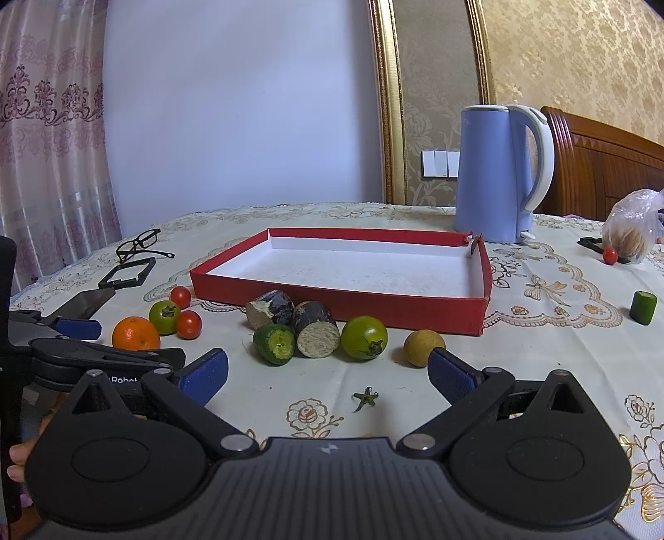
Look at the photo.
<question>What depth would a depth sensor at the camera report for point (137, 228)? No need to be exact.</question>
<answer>Around 126 cm</answer>
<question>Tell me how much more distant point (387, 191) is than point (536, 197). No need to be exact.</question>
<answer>Around 61 cm</answer>
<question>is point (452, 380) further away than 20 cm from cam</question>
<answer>No</answer>
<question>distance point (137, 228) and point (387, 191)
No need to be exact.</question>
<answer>Around 113 cm</answer>
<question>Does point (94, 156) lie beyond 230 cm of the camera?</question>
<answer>No</answer>
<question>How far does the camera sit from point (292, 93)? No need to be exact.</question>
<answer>Around 101 cm</answer>
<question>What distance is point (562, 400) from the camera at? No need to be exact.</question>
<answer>Around 7 cm</answer>
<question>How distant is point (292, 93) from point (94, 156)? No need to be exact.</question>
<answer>Around 98 cm</answer>
